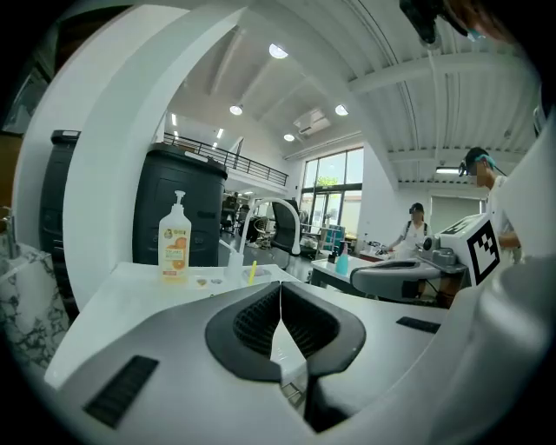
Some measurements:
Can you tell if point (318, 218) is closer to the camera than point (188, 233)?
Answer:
No.
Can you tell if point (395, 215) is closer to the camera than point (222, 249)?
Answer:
No.
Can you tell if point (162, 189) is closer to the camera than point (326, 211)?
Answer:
Yes.
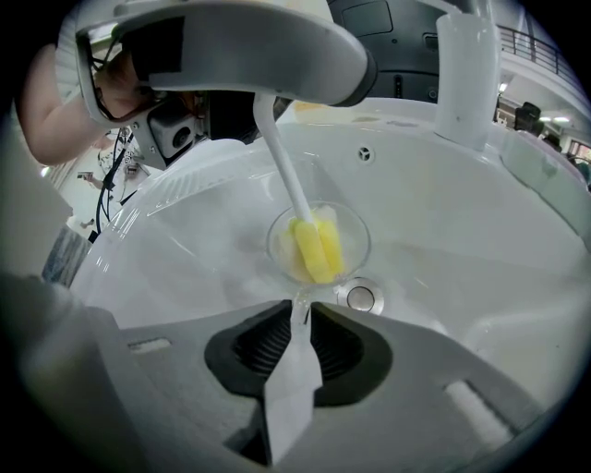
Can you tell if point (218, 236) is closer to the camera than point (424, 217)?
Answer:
No.
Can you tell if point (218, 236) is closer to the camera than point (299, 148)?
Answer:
Yes.
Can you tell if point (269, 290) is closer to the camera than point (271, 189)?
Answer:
Yes.
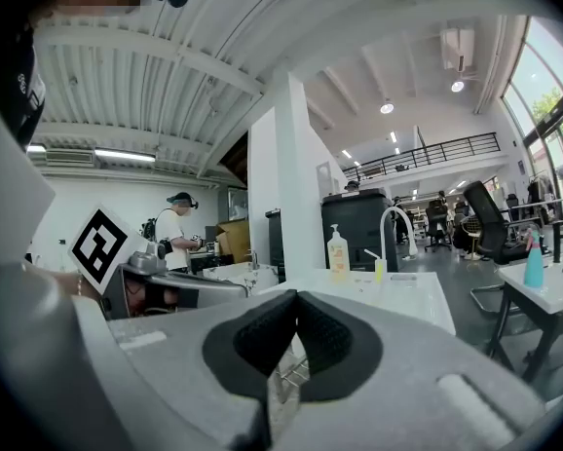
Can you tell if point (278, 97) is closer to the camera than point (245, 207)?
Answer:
Yes.
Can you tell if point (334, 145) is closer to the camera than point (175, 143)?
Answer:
No.
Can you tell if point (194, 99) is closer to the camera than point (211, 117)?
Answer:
Yes.
